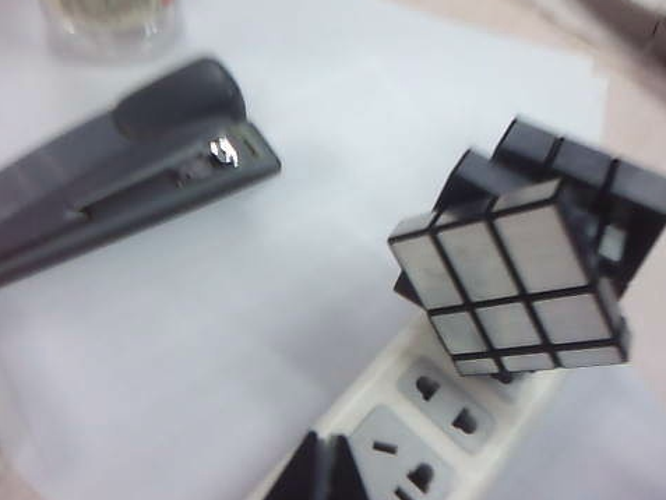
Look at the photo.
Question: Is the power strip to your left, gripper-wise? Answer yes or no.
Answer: No.

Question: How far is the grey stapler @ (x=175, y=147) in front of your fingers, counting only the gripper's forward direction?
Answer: About 157 mm along the axis.

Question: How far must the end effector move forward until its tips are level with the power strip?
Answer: 79 mm more.

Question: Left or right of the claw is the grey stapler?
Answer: Should be left.

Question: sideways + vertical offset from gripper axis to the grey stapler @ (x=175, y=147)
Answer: You'd move 74 mm left and 24 mm down.

